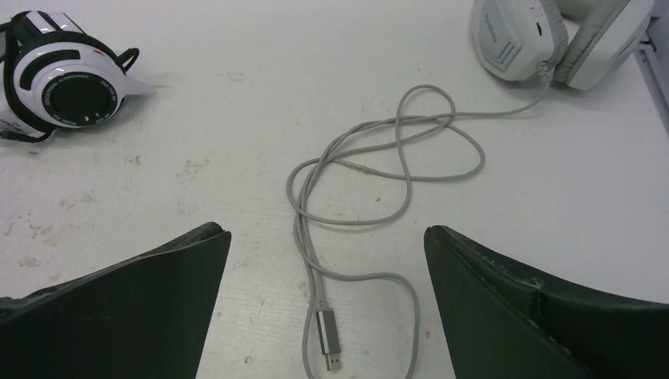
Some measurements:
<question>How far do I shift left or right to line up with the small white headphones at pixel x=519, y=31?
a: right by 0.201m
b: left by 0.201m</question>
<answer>a</answer>
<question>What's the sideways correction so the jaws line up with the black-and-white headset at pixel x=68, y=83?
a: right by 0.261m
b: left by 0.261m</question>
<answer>b</answer>
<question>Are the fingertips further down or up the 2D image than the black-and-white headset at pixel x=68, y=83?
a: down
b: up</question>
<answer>a</answer>
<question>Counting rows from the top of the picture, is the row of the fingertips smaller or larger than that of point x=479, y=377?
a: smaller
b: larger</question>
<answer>a</answer>
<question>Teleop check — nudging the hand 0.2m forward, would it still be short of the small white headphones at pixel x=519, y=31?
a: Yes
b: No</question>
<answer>a</answer>
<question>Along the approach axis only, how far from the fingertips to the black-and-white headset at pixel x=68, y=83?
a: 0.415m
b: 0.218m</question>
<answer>b</answer>
